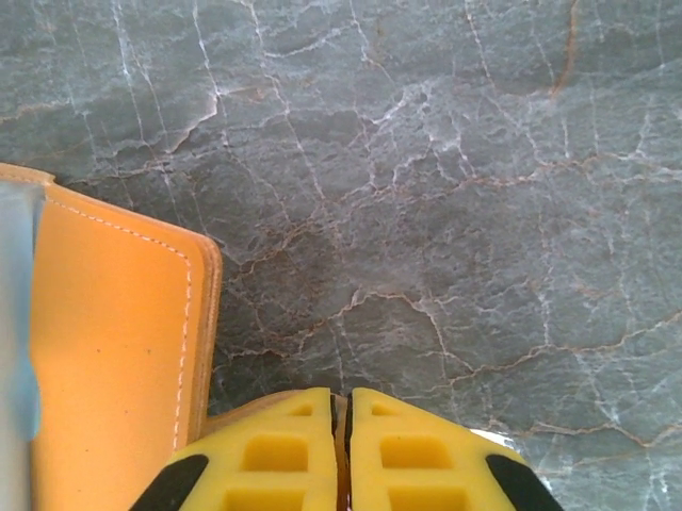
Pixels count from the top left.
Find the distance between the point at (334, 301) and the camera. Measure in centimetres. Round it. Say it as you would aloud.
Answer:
ten centimetres
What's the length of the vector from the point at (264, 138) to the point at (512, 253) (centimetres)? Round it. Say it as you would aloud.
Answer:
six centimetres
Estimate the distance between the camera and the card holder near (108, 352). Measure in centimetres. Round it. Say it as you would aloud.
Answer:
nine centimetres
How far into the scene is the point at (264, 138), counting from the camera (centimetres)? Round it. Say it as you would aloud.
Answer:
ten centimetres
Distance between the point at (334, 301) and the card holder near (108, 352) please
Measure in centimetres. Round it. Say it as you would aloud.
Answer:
five centimetres
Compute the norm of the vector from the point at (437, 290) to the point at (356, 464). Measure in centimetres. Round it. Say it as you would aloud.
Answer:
five centimetres
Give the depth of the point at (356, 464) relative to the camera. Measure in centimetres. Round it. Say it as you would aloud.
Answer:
six centimetres
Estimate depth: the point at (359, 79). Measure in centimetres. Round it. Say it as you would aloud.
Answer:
nine centimetres
